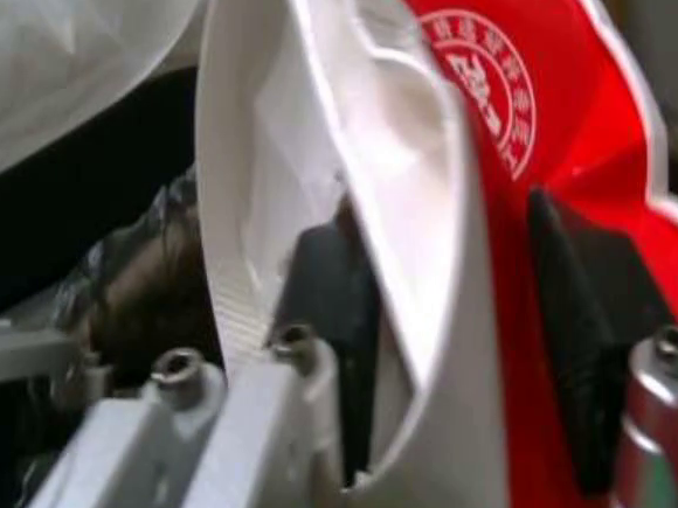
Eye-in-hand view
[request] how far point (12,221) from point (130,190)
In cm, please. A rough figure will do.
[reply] About 13 centimeters apart.
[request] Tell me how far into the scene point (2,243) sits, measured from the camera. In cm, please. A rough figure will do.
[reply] Close to 64 centimeters.
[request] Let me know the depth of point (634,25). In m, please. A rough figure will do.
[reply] 0.86 meters.
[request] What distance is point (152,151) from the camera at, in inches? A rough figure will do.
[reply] Point (152,151) sits about 29 inches away.
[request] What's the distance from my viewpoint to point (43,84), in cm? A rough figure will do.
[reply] About 61 centimeters from the camera.
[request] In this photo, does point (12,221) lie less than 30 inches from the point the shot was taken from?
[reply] yep
